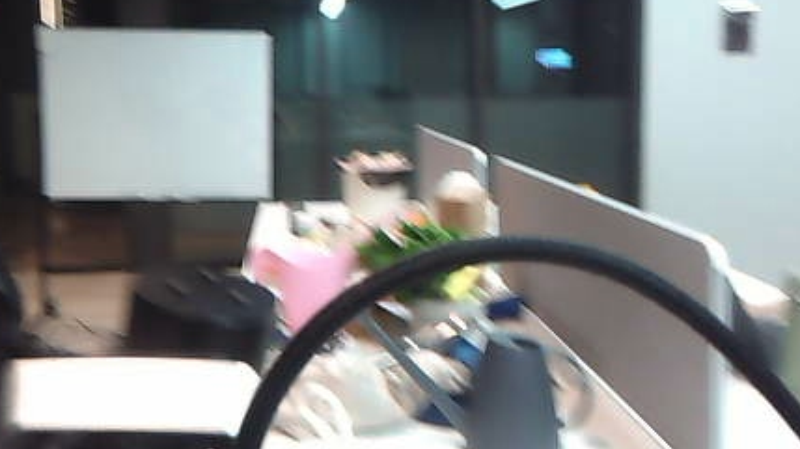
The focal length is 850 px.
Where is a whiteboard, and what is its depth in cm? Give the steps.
Pixel: (153, 114)
Edges: (41, 114), (271, 114)
Size in the image = 271 - 41 = 230 px
Actual size ≈ 79.8 cm
Depth = focal length * actual size / size in the image = 850 * 79.8 / 230 = 294.9 cm
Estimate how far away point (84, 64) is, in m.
2.956
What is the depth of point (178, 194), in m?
3.004
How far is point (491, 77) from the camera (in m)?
4.378
